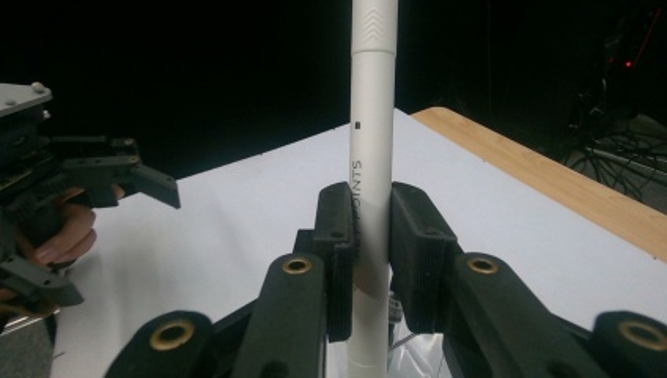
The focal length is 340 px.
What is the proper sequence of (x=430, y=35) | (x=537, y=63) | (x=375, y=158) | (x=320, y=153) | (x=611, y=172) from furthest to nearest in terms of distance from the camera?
(x=611, y=172) → (x=537, y=63) → (x=430, y=35) → (x=320, y=153) → (x=375, y=158)

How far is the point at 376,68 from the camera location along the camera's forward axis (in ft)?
0.261

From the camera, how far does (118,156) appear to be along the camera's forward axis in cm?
26.1

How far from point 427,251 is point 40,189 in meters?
0.276

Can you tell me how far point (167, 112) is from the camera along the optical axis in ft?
2.173

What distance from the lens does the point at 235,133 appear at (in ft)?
2.455

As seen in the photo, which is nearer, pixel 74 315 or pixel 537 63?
pixel 74 315

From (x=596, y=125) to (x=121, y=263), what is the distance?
202.9cm

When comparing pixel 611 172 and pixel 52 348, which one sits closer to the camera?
pixel 52 348

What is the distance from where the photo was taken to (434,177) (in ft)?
1.431

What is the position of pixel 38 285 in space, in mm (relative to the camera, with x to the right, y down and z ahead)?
(-159, 52, 183)

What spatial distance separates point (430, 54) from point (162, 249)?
116.5 cm

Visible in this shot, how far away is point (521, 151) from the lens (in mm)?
498

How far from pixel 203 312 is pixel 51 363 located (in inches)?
5.21

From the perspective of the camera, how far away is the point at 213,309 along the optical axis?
12.10 inches

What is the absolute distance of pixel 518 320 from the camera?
0.052 meters

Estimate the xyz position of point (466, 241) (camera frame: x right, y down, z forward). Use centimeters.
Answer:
(13.5, 5.4, 34.7)

